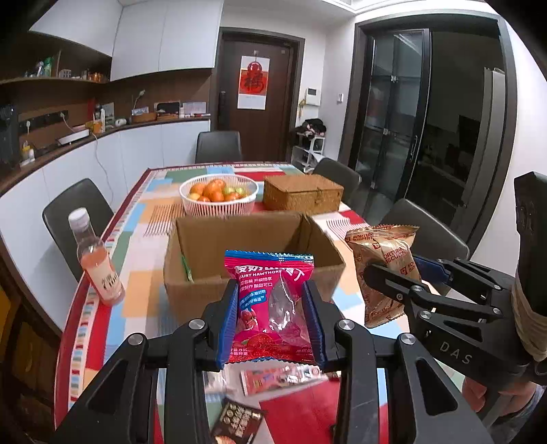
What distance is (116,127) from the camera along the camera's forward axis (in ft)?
4.464

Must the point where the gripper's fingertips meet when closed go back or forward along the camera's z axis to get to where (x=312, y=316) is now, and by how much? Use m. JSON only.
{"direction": "back", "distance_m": 0.038}

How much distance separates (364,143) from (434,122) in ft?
6.661

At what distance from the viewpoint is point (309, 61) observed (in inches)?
71.50

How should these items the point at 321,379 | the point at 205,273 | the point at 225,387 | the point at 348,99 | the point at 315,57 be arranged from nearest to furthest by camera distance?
1. the point at 225,387
2. the point at 321,379
3. the point at 205,273
4. the point at 348,99
5. the point at 315,57

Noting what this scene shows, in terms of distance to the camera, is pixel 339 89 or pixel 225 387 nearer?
pixel 225 387

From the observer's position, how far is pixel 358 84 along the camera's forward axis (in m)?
1.507

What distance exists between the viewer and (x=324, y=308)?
3.75 inches

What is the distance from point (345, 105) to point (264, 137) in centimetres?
106.5

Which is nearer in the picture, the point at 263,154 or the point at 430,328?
the point at 430,328

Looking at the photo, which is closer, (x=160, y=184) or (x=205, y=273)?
(x=205, y=273)

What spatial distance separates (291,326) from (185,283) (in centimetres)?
14.9

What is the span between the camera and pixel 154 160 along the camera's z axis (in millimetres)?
1704

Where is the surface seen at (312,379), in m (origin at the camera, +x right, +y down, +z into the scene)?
(0.062, 0.224, 0.257)

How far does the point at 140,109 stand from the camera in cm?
154.2

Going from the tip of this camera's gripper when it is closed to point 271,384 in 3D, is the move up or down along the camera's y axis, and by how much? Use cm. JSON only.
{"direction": "down", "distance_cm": 18.1}

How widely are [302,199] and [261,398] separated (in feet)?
1.787

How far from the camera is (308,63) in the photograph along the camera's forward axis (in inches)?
71.80

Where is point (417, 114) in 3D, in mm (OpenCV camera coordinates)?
(1053, -849, 1062)

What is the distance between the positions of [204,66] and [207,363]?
2.072 metres

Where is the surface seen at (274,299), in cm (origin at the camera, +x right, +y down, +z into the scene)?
(0.2, 3.9, 11.8)

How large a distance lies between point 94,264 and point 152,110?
6.880ft

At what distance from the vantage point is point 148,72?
1.203 m

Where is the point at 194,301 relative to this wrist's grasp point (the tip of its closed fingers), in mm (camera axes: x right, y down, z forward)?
(-91, 48, 99)

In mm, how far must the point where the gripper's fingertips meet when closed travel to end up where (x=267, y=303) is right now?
16

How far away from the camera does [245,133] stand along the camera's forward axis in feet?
7.537

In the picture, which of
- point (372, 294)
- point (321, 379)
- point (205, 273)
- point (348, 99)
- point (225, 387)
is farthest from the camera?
point (348, 99)
